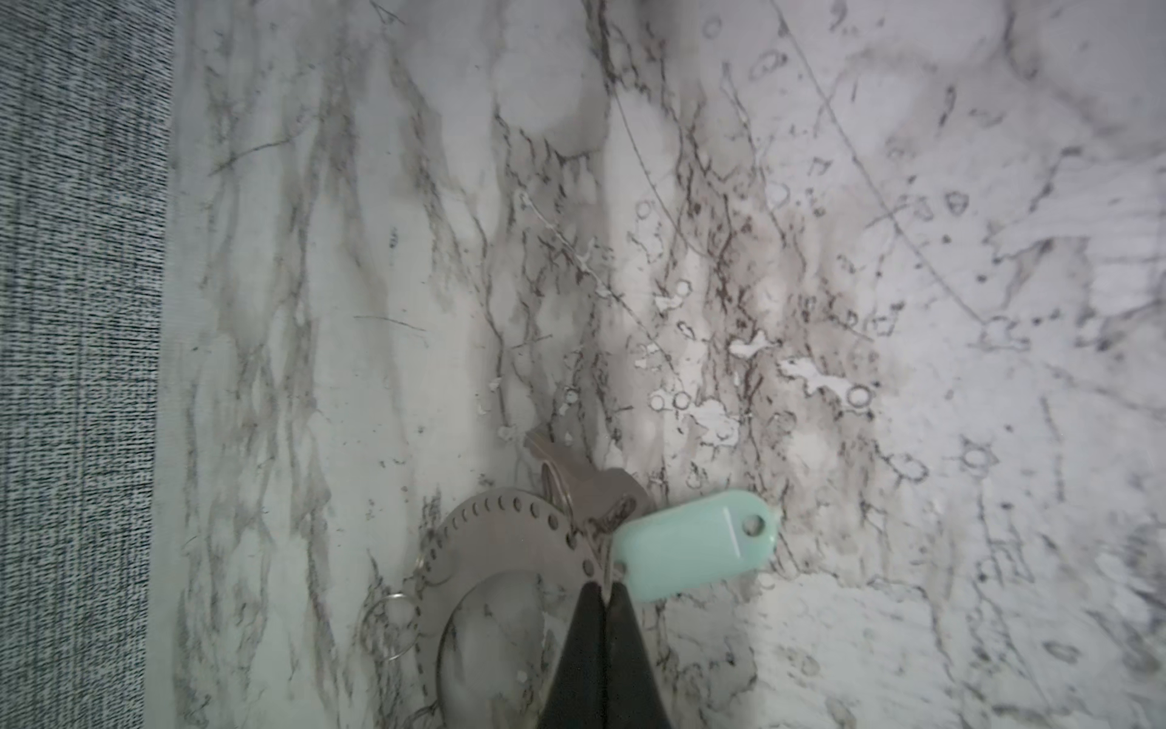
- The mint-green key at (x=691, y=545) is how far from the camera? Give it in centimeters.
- about 11.4 cm
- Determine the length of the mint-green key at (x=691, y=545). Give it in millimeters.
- about 47 mm
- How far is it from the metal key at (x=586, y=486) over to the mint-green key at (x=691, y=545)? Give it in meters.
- about 0.037 m
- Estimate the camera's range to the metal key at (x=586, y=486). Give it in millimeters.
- about 134 mm
